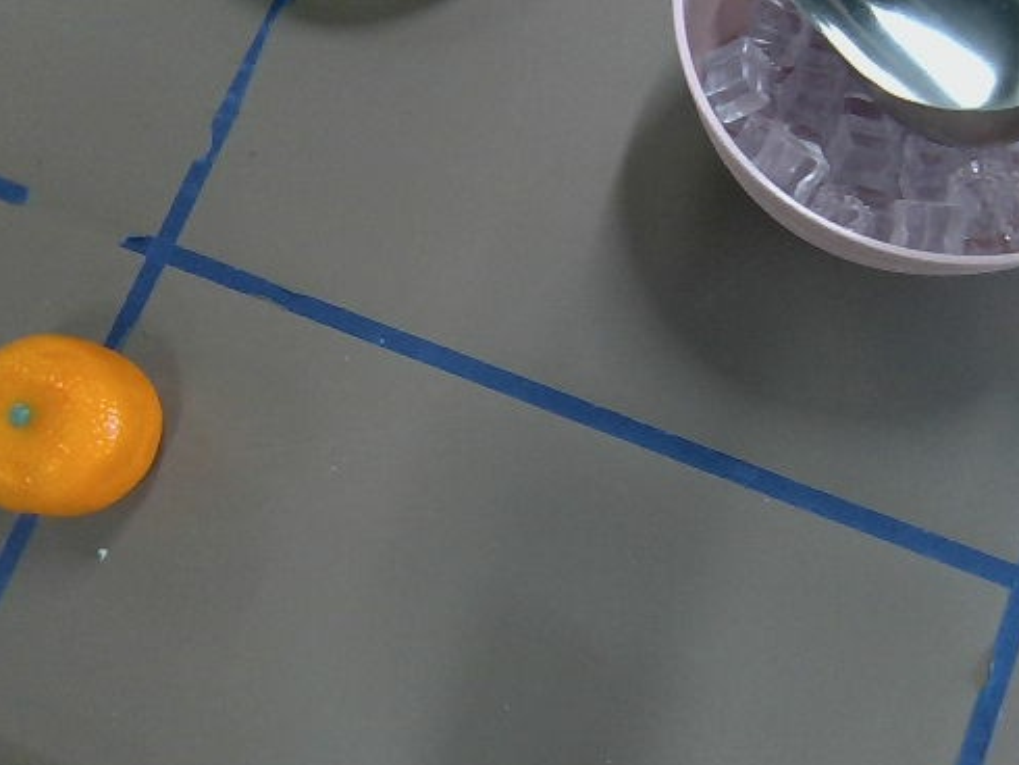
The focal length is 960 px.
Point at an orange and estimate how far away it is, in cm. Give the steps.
Position in the image: (57, 420)
Edges: (57, 335), (57, 514)
Size in pixels = 514 - 335 = 179 px
Real size ≈ 7.1 cm
Depth = focal length · real size / size in pixels = 960 · 7.1 / 179 = 38.1 cm
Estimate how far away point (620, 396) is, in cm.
41.2
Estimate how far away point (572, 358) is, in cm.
41.6
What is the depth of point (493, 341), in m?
0.42
